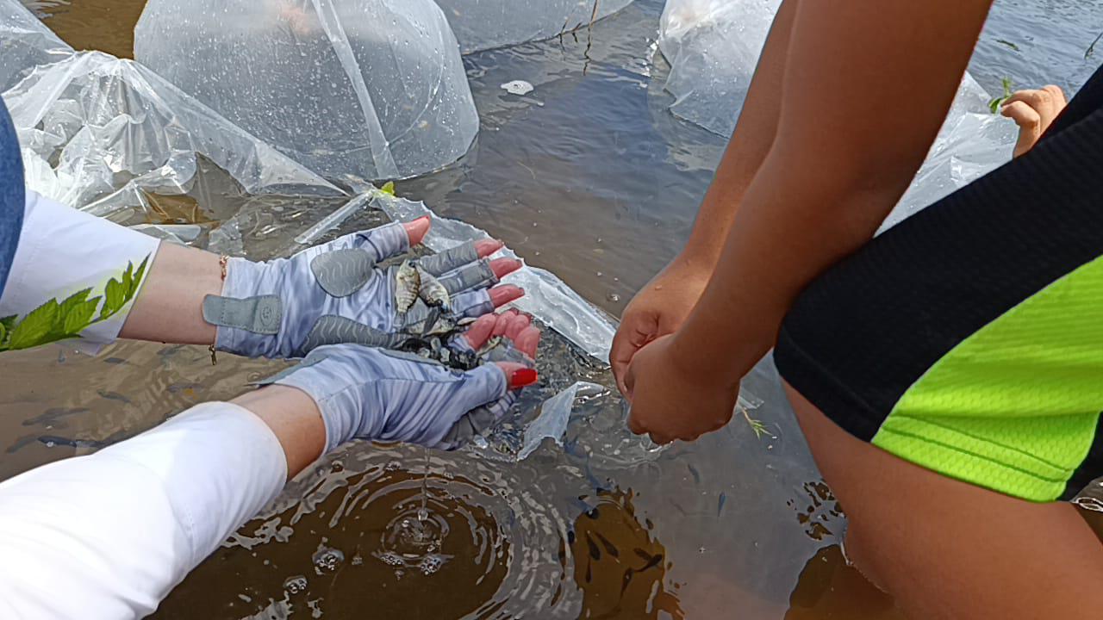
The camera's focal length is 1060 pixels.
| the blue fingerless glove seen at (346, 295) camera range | 25 inches |
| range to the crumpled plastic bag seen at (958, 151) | 33 inches |
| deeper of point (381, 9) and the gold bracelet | Point (381, 9) |
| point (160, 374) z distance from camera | 25 inches |
